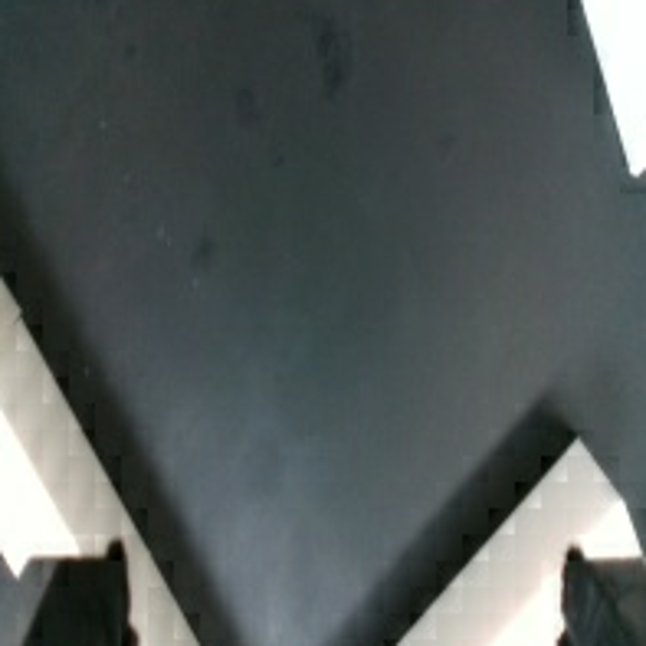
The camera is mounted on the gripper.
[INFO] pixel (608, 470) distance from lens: 8 inches
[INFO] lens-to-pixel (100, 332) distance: 7 inches
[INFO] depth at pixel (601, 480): 8 inches
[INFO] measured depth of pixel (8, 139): 7 inches
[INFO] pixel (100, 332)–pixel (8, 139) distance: 2 inches
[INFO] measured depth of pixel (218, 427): 8 inches
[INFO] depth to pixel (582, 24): 7 inches
